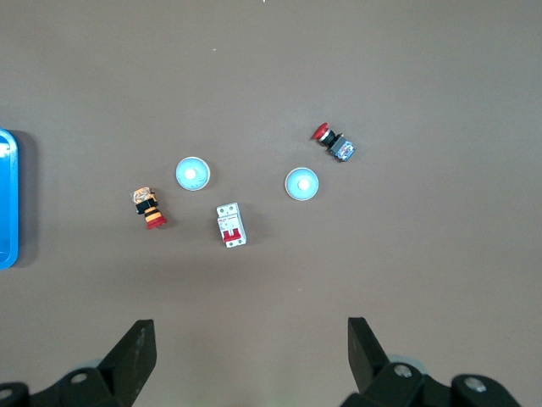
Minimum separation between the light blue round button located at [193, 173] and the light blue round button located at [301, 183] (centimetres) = 14.3
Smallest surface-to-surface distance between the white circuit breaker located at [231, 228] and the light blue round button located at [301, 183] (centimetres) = 9.5
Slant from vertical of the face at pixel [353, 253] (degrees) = 90
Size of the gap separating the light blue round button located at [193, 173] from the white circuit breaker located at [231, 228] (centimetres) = 4.8
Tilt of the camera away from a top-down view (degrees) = 6
